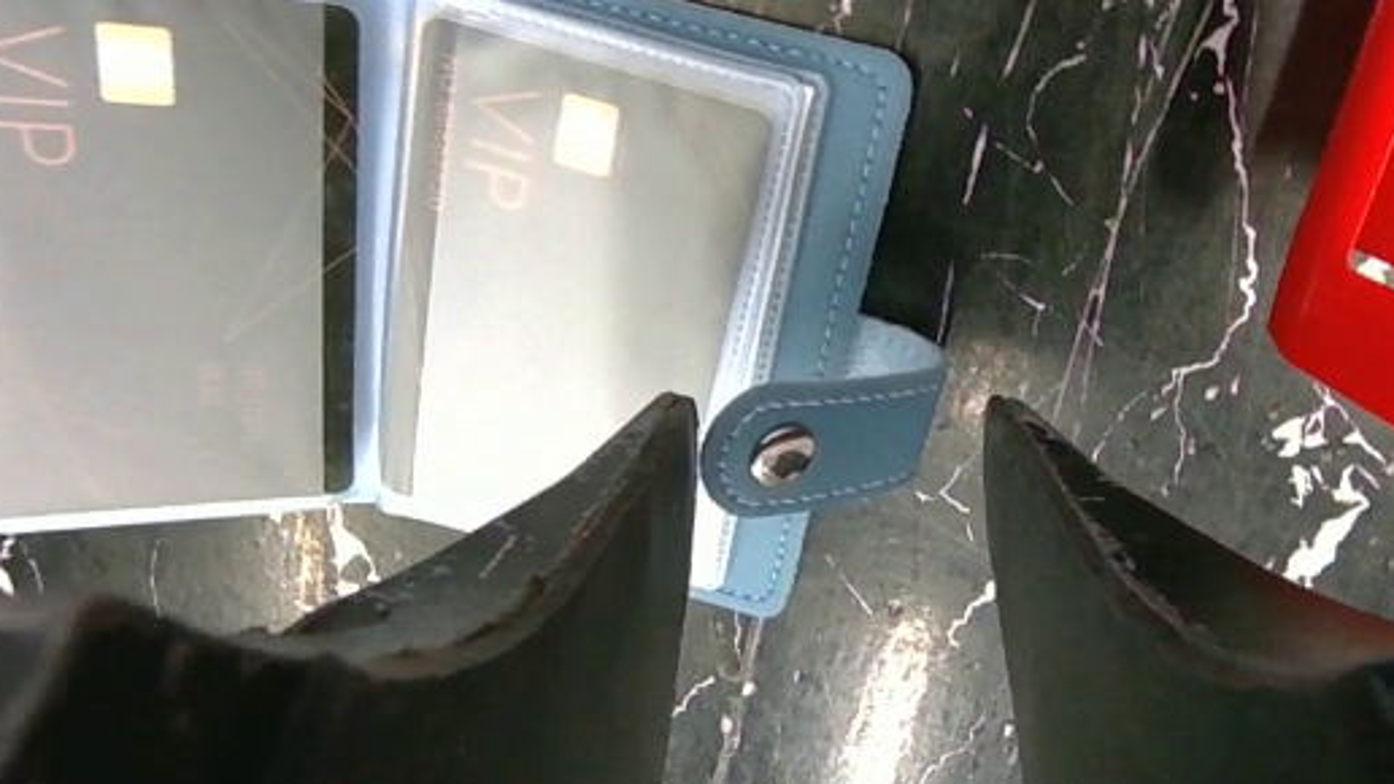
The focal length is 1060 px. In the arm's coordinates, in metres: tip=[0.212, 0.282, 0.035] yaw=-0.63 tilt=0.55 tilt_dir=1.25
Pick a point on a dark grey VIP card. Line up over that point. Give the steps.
Dark grey VIP card: at (171, 152)
Where the gripper would land: (844, 429)
Error right in the image: about -0.095 m
Error up in the image: about 0.038 m
Image right, in the arm's axes = (cos(yaw), sin(yaw)) = (cos(-0.63), sin(-0.63)) = (0.808, -0.589)
Image up, in the arm's axes = (-sin(yaw), cos(yaw)) = (0.589, 0.808)
Move = error right * image right + error up * image up = -0.095 * (0.808, -0.589) + 0.038 * (0.589, 0.808) = (-0.054, 0.087) m
New position = tip + move = (0.212, 0.282) + (-0.054, 0.087) = (0.158, 0.369) m
Distance to move = sqrt((-0.054)^2 + 0.087^2) = 0.102 m
Lined up before the move (within 0.02 m)? 0.102 >= 0.02, so no
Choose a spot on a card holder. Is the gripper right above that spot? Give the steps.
Card holder: at (517, 198)
Where the gripper would land: (844, 429)
Error right in the image: about -0.053 m
Error up in the image: about 0.028 m
Image right, in the arm's axes = (cos(yaw), sin(yaw)) = (cos(-0.63), sin(-0.63)) = (0.808, -0.589)
Image up, in the arm's axes = (-sin(yaw), cos(yaw)) = (0.589, 0.808)
Move = error right * image right + error up * image up = -0.053 * (0.808, -0.589) + 0.028 * (0.589, 0.808) = (-0.026, 0.054) m
New position = tip + move = (0.212, 0.282) + (-0.026, 0.054) = (0.186, 0.336) m
Distance to move = sqrt((-0.026)^2 + 0.054^2) = 0.060 m
Lined up (within 0.02 m)? 0.060 >= 0.02, so no
